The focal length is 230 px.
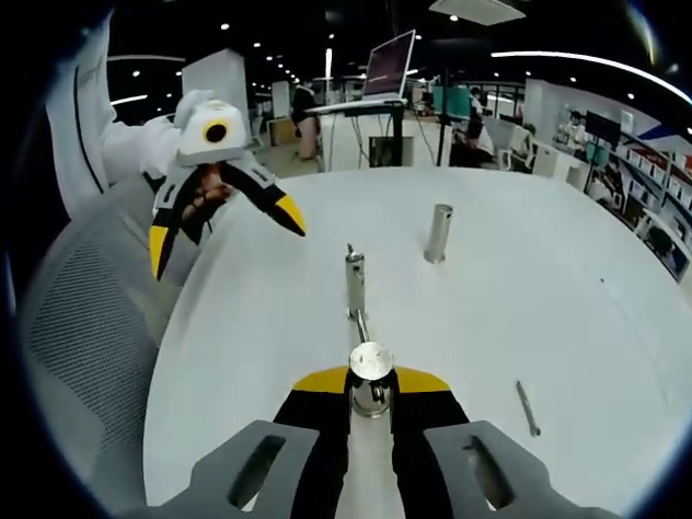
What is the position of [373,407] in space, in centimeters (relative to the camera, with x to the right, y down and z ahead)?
(1.6, 9.0, 12.1)

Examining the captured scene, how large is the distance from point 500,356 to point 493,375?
2.0cm

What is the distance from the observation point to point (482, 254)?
254 mm

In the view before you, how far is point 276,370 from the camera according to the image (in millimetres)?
159

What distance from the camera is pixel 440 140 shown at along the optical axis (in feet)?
5.095

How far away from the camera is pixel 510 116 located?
3.390 metres

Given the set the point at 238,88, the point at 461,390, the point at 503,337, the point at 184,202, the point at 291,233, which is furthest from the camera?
the point at 238,88

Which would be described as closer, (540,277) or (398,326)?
(398,326)

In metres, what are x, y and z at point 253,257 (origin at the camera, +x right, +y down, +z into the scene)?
(-0.117, -0.003, 0.278)

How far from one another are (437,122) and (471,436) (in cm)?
213.5

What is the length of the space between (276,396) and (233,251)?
215mm

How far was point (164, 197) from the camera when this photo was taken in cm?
17.3

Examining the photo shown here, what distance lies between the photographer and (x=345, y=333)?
18.5 cm

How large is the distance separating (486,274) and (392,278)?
0.110 metres

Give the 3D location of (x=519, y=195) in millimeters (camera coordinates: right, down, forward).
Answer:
(403, -155, 420)

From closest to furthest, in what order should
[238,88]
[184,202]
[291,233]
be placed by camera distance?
1. [184,202]
2. [291,233]
3. [238,88]

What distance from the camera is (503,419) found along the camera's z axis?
106mm

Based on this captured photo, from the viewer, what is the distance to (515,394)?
0.388 feet

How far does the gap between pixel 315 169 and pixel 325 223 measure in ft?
9.547

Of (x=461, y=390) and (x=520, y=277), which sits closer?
(x=461, y=390)

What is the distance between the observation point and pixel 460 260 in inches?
9.81

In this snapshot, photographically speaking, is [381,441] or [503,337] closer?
[381,441]

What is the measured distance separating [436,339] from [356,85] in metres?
5.503
